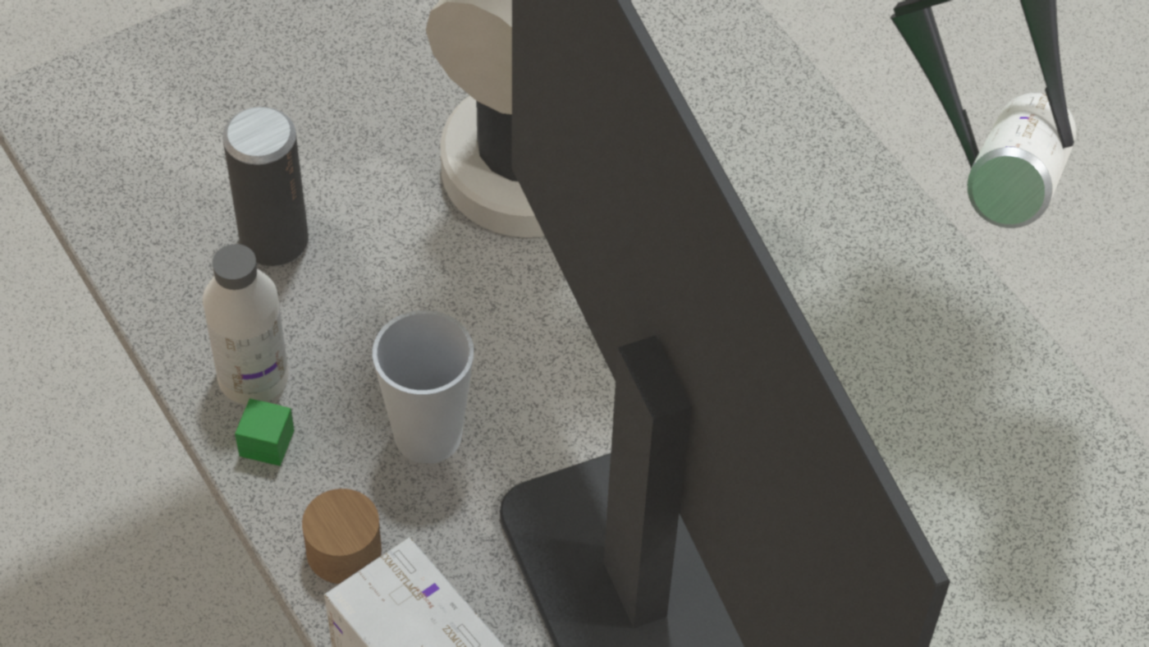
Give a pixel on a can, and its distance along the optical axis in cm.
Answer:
(266, 185), 168.6 cm

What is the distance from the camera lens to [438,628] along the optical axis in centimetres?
151.4

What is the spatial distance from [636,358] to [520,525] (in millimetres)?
281

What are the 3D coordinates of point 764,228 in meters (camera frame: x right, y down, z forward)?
(0.148, -0.074, 1.804)

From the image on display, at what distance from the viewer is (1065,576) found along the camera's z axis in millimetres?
1636

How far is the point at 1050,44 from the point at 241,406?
64.0 centimetres

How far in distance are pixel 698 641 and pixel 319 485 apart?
0.296m

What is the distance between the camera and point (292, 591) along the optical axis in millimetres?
1617

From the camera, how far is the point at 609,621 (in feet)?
5.241

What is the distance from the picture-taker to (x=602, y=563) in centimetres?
162.3

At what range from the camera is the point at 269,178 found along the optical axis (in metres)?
1.681

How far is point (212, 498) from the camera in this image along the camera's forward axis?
7.844 feet

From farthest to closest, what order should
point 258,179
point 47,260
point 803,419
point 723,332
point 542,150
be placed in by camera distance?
point 47,260 > point 258,179 > point 542,150 > point 723,332 > point 803,419

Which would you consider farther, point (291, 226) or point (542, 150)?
point (291, 226)

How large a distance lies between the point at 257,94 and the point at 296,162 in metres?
0.194

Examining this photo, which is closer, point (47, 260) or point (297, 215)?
point (297, 215)

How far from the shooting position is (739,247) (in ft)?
3.946

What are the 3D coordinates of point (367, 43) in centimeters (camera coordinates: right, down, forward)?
(-17.0, -22.9, 190.3)
